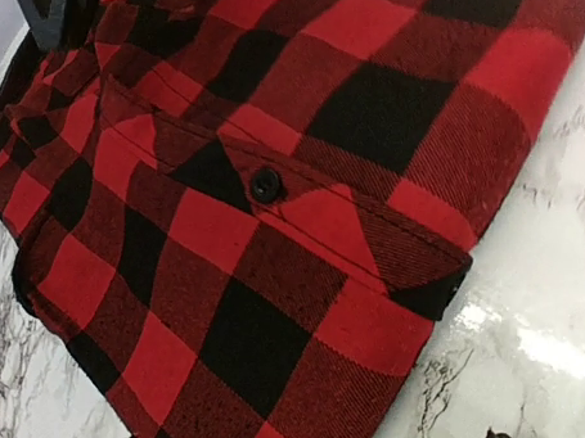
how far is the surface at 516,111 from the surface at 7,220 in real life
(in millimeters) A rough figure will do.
323 millimeters.
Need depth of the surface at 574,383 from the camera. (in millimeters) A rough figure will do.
120 millimeters.
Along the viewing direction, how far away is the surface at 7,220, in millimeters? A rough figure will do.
274 millimeters.
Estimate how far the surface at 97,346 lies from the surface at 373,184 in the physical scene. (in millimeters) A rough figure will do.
157 millimeters.
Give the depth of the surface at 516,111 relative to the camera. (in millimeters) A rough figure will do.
127 millimeters.
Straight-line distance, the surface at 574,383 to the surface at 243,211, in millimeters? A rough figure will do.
134 millimeters.
